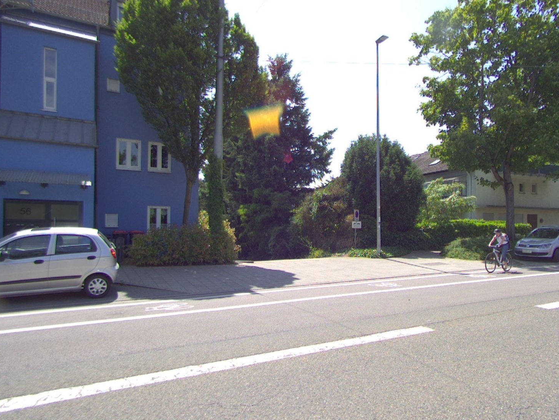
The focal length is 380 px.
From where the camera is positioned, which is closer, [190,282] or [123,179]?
[190,282]

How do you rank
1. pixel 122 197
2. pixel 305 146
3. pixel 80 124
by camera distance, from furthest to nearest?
1. pixel 305 146
2. pixel 122 197
3. pixel 80 124

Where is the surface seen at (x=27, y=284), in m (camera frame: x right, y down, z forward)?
(-5.23, 1.48, 8.07)

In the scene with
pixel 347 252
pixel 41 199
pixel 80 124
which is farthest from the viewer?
pixel 347 252

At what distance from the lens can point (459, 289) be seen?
8.31 m

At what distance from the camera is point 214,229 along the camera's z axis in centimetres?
1417

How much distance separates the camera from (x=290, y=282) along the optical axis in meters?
10.6

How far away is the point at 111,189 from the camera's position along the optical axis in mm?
16063

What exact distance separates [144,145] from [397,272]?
11670 mm

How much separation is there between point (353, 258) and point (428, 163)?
2584 cm

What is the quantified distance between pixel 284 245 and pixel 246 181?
248 inches

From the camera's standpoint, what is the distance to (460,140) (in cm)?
1881

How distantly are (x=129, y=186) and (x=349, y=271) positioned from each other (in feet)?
32.7

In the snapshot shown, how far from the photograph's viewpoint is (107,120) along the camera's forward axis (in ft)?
52.8

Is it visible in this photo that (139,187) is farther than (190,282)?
Yes

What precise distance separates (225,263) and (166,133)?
5260 millimetres

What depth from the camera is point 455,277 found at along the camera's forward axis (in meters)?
10.7

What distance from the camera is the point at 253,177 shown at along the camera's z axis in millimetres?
30913

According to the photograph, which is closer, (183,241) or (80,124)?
(183,241)

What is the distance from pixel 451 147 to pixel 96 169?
17597mm

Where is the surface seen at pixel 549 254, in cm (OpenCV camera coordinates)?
(1286, 203, 1726)

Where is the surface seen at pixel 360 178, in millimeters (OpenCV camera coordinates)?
(4483, -1706, 20711)

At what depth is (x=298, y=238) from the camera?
26.9 meters
